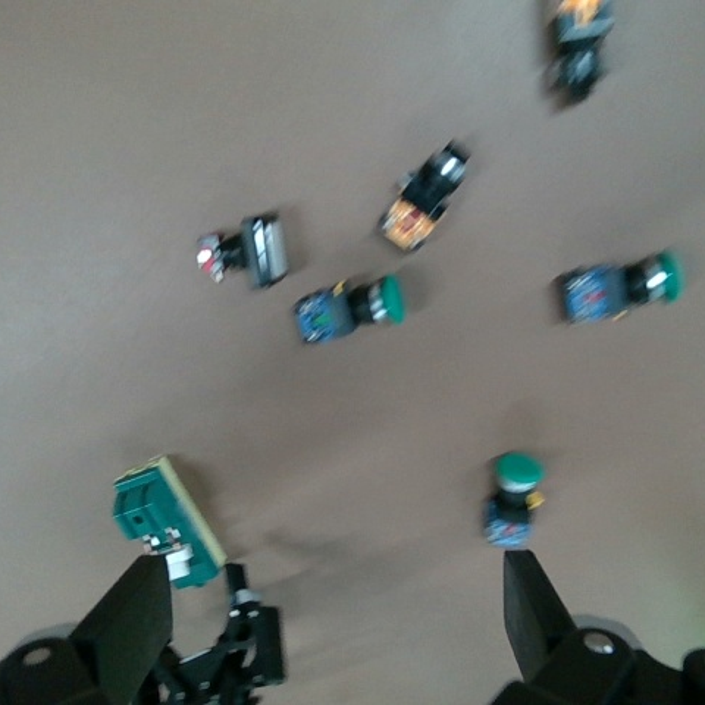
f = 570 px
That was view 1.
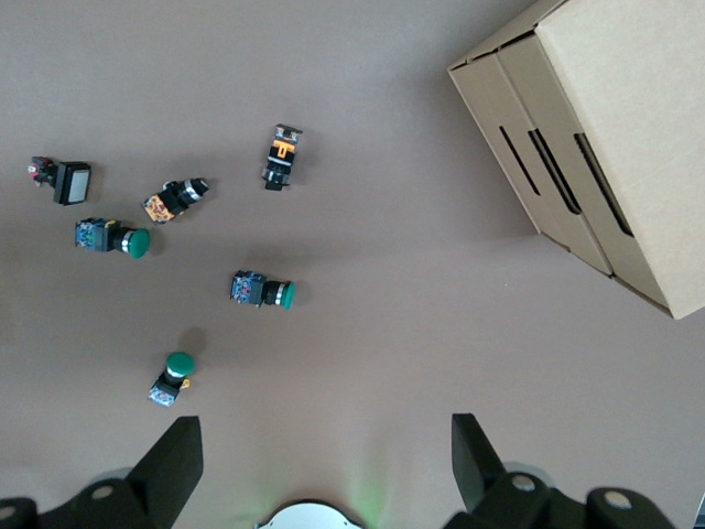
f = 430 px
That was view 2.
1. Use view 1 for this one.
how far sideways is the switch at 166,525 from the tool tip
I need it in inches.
6.4 inches to the left
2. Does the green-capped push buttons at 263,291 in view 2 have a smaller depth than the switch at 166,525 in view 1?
no
